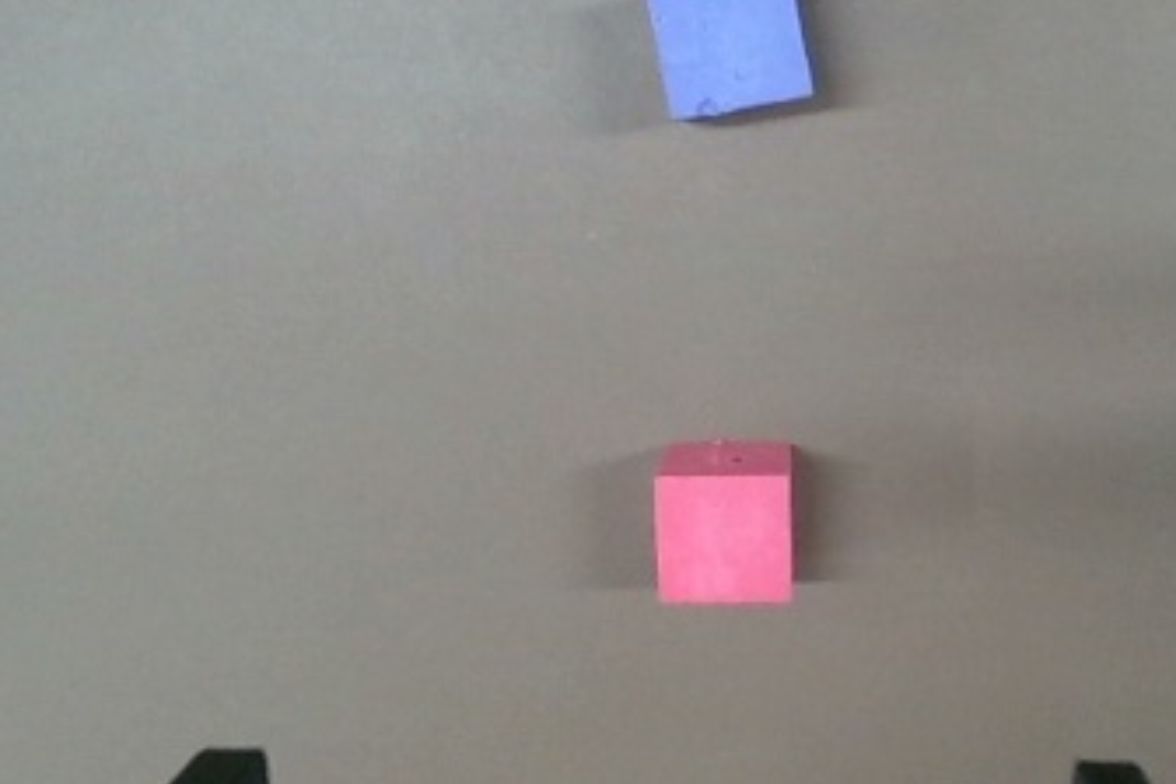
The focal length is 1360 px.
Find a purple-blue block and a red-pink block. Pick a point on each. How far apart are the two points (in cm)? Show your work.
Purple-blue block: at (726, 22), depth ≈ 57.1 cm
Red-pink block: at (719, 488), depth ≈ 60.1 cm
Difference in the image plane ≈ 19.9 cm
Depth difference = 60.1 - 57.1 = 3.0 cm
Straight-line distance = sqrt(difference in the image plane^2 + depth difference^2) = sqrt(19.9^2 + 3.0^2) = 20.1 cm
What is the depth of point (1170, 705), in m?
0.67
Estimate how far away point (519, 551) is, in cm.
66.8
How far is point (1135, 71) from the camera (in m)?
0.63
